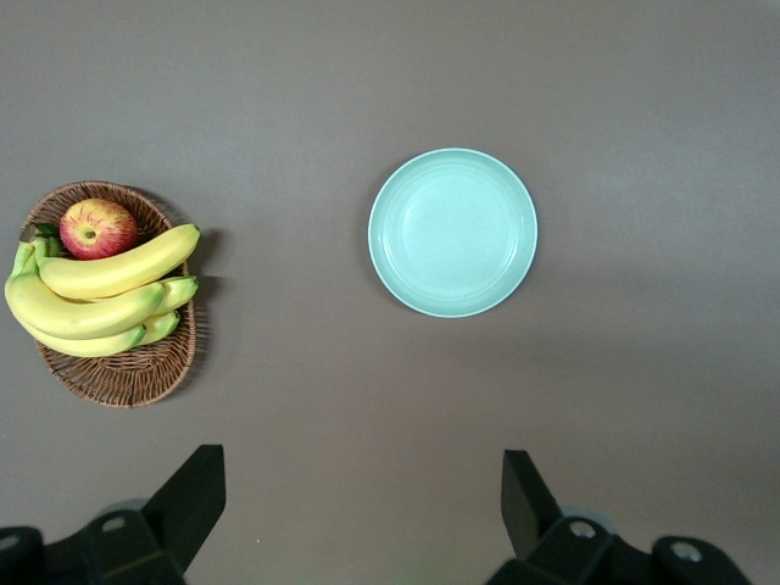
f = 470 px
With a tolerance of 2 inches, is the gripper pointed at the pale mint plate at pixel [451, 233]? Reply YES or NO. NO
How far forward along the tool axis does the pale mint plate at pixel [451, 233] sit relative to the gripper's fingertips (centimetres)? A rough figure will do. 42 centimetres forward.
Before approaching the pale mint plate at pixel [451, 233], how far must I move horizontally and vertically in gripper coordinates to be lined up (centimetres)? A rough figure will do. 8 centimetres right, 10 centimetres up.
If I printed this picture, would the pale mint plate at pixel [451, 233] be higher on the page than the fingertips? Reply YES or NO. YES.
